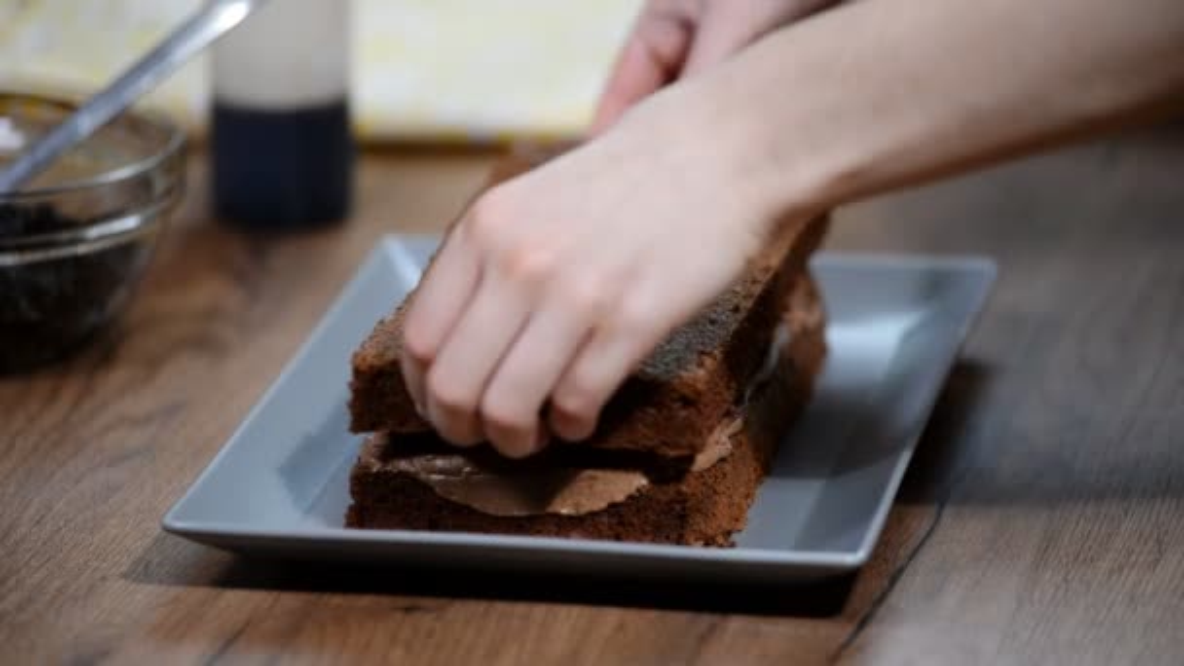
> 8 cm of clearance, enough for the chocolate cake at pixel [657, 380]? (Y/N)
N
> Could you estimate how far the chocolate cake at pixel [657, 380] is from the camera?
About 83.3 cm
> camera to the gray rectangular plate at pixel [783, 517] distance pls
About 88.9 cm
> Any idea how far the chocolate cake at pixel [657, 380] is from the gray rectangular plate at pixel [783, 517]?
About 8.1 cm
